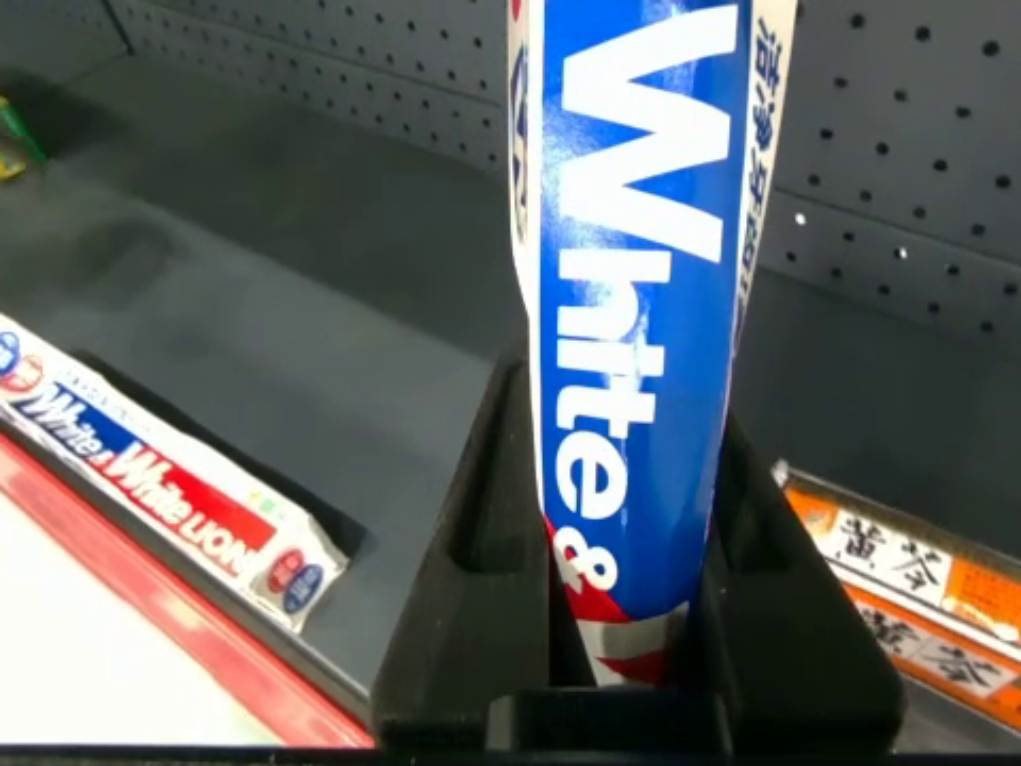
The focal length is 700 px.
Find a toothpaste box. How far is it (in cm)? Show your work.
Position in the image: (235, 524)
Edges: (115, 496), (167, 426)
Size in the image = √((167 - 115)² + (496 - 426)²) = 87 px
True size ≈ 3.3 cm
Distance from the camera = focal length · true size / size in the image = 700 · 3.3 / 87 = 26.6 cm
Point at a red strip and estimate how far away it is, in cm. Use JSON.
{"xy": [258, 679], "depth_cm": 27.4}
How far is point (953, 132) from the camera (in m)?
0.27
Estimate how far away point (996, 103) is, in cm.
25.4
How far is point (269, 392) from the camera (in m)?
0.34
